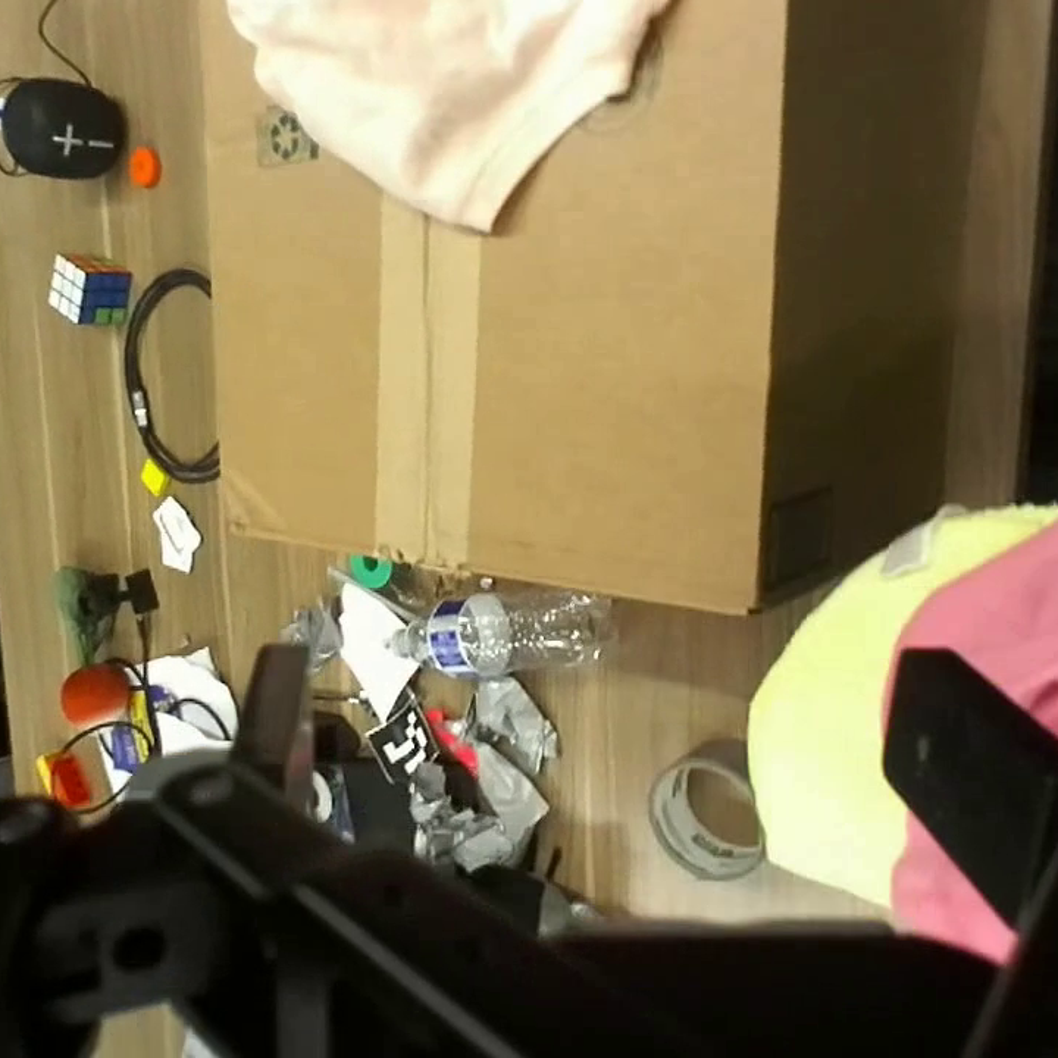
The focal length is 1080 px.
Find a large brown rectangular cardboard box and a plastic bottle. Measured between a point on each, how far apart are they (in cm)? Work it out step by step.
Large brown rectangular cardboard box: at (601, 398), depth ≈ 49.0 cm
Plastic bottle: at (490, 634), depth ≈ 83.6 cm
Difference in the image plane ≈ 14.1 cm
Depth difference = 83.6 - 49.0 = 34.6 cm
Total distance = √(difference in the image plane² + depth difference²) = √(14.1² + 34.6²) = 37.4 cm
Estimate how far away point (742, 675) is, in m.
0.754
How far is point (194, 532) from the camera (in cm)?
115.5
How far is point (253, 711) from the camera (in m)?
0.134
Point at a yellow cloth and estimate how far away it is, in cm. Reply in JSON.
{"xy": [829, 805], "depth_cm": 35.0}
